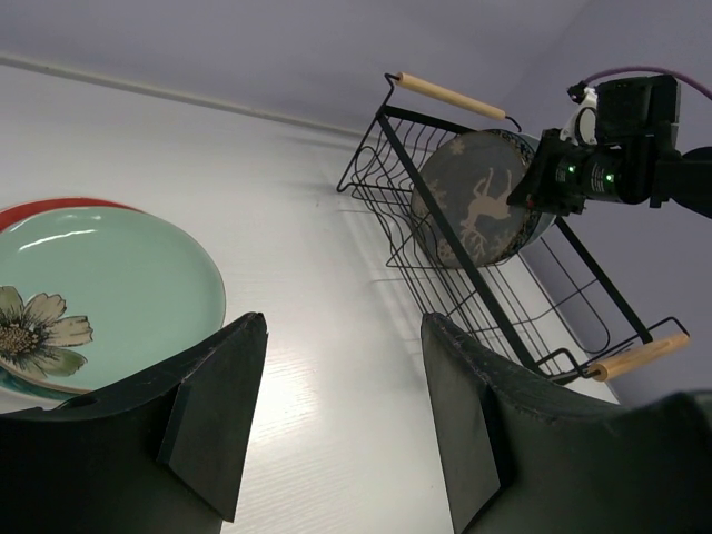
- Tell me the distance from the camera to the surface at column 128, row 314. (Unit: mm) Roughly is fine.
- About 380 mm.
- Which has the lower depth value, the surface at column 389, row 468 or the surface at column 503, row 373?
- The surface at column 503, row 373.
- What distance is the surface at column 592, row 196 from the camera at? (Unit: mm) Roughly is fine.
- About 464 mm.
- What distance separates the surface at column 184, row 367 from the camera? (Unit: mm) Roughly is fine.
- About 94 mm.
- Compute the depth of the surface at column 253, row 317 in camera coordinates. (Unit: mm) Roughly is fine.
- About 137 mm.
